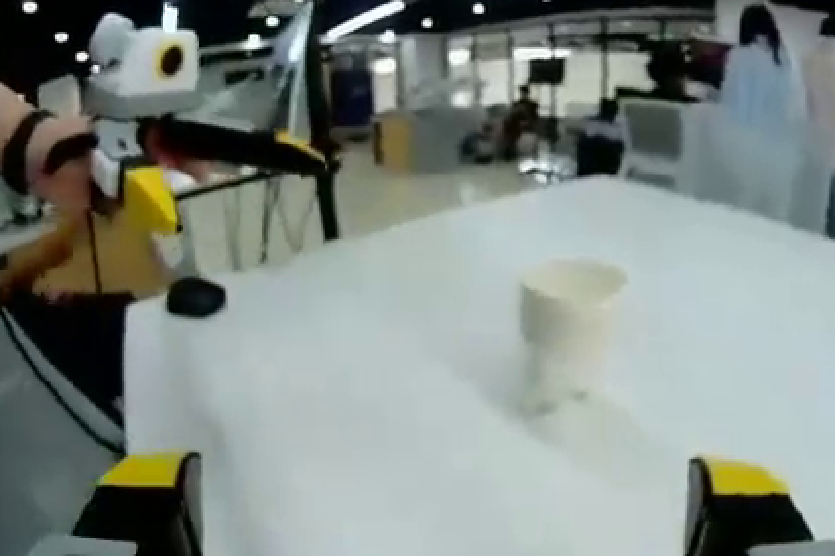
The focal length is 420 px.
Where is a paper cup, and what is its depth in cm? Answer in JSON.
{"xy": [579, 318], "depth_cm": 24.1}
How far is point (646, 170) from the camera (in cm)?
191.3
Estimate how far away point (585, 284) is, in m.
0.278
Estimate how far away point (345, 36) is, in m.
5.359
